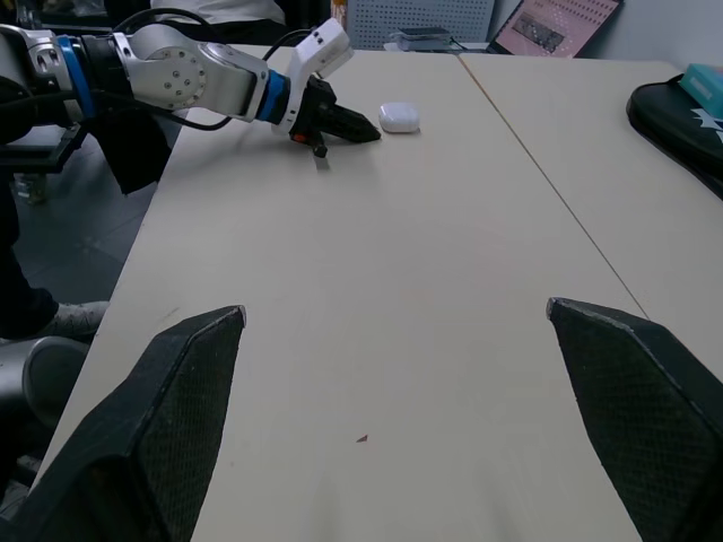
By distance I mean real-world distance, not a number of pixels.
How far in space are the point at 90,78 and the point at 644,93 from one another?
683 mm

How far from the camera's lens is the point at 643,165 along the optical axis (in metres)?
0.525

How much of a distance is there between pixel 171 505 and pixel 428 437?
0.705 ft

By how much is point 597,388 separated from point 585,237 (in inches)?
14.50

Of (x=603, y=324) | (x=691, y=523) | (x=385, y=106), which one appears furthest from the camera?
(x=385, y=106)

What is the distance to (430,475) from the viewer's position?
9.55 inches

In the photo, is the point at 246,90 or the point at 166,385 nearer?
the point at 166,385

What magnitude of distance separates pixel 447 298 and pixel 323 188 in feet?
0.552

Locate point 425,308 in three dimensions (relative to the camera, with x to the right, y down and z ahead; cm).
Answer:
(4.7, 2.6, 32.9)

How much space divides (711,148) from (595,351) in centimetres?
53.7

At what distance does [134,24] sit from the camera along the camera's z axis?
16.63 inches

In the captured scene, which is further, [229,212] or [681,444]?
[229,212]

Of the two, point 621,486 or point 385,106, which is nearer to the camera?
point 621,486

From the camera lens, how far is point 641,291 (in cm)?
36.5

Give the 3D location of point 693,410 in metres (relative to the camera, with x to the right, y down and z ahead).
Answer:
(0.046, 0.019, 0.060)

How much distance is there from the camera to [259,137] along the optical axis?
474mm

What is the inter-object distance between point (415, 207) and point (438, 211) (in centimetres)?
2.3

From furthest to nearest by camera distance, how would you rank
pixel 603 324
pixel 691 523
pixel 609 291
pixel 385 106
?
pixel 385 106 → pixel 609 291 → pixel 603 324 → pixel 691 523

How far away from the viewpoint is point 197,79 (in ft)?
1.296

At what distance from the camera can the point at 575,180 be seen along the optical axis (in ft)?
1.579

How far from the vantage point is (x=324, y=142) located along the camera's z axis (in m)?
0.478

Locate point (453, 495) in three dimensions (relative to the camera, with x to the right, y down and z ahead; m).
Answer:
(0.049, 0.120, 0.236)

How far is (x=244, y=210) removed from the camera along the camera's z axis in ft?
1.285
